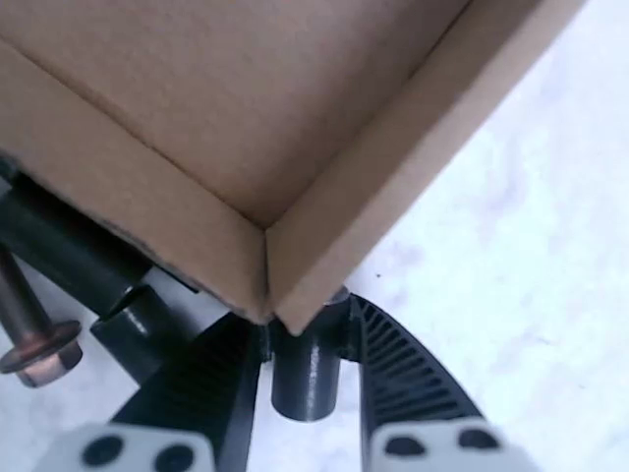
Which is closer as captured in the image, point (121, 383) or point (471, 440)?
point (471, 440)

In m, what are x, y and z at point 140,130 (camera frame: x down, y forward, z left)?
(-0.026, 0.111, 0.046)

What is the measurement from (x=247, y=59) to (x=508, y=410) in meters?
0.13

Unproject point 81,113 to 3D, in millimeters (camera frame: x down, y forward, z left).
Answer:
(-28, 102, 55)

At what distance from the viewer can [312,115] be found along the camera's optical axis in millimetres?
112

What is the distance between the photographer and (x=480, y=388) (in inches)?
5.50

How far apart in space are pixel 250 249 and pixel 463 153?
0.200ft

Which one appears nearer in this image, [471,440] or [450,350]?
[471,440]

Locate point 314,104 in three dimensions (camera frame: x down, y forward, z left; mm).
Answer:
(-33, 111, 2)

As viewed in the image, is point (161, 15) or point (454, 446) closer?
point (454, 446)

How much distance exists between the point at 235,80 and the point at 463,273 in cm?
8.1

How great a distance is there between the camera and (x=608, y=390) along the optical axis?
0.14 meters

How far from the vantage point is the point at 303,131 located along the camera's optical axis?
0.370 feet

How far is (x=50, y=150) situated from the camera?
84 mm

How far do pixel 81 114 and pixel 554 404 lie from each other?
15.8 cm

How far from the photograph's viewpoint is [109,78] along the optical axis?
108mm

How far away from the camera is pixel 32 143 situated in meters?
0.08

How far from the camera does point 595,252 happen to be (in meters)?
0.13

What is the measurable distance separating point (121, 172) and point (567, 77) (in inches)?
4.28

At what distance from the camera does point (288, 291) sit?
0.08 m

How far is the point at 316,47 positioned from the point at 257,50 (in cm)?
1.4
